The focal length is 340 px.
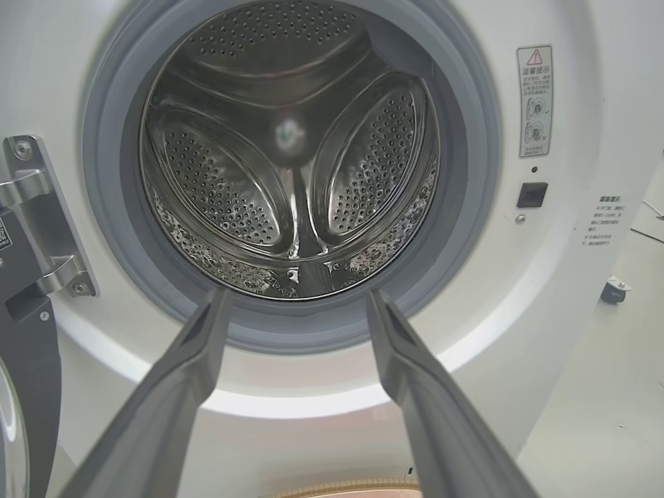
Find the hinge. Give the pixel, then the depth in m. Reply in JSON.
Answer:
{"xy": [43, 221], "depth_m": 0.256}

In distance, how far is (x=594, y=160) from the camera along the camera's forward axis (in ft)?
0.91

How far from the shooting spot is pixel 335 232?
681 mm

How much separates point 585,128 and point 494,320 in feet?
0.61

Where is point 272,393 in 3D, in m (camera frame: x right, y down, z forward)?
(-0.068, 0.166, 0.372)

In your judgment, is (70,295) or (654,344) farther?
(654,344)

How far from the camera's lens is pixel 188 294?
0.33 m

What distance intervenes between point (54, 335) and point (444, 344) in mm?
360

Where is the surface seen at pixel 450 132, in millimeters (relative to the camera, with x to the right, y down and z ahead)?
(98, -96, 289)

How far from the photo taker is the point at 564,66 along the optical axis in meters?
0.26

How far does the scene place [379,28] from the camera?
275mm

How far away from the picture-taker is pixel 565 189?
0.960 feet

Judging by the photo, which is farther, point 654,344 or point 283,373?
point 654,344

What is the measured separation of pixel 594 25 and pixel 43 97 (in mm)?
392

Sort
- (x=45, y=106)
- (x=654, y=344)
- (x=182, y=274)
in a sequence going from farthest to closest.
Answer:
(x=654, y=344) → (x=182, y=274) → (x=45, y=106)

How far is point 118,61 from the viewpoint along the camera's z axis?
0.22 m

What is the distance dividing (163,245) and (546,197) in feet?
1.14

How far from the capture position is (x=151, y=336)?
1.072 feet
